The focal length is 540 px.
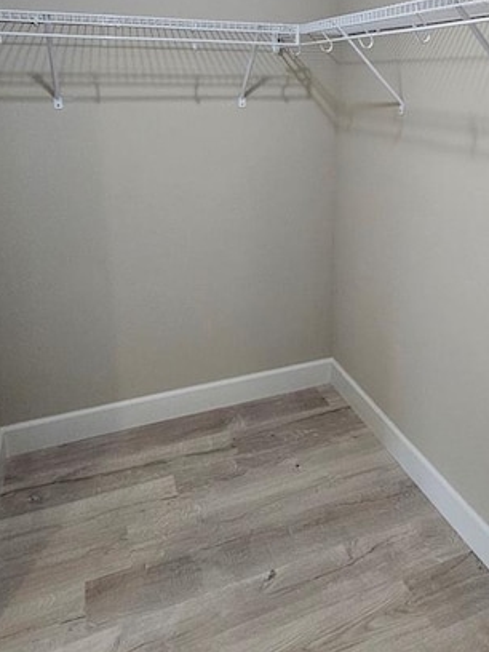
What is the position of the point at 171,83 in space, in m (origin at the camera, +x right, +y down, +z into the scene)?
(-0.28, -0.96, 2.02)

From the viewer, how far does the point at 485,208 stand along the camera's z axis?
1.48 m

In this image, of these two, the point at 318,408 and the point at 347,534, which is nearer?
the point at 347,534

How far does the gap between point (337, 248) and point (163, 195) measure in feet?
2.75

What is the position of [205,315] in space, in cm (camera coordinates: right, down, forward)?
(-16, -8, 247)

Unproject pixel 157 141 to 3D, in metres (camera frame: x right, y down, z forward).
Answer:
(-0.34, -0.75, 2.10)

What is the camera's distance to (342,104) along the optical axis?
2.17 meters

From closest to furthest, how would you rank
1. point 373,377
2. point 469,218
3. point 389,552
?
1. point 469,218
2. point 389,552
3. point 373,377

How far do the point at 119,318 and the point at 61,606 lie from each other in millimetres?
966

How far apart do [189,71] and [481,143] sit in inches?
46.9

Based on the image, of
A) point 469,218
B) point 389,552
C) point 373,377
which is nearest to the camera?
point 469,218

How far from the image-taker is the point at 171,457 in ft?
7.85

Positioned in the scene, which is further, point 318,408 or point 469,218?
point 318,408

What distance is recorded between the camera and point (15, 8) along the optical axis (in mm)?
1791

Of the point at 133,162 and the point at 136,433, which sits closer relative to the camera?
the point at 133,162

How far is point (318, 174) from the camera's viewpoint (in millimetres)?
2346

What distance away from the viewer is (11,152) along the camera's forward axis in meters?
1.98

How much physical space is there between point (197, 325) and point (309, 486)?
0.81 metres

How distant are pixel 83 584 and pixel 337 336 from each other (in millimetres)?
1380

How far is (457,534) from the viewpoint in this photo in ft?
6.31

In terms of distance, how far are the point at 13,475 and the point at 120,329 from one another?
0.64 m

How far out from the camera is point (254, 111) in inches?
84.4

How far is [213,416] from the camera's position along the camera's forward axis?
2.61m
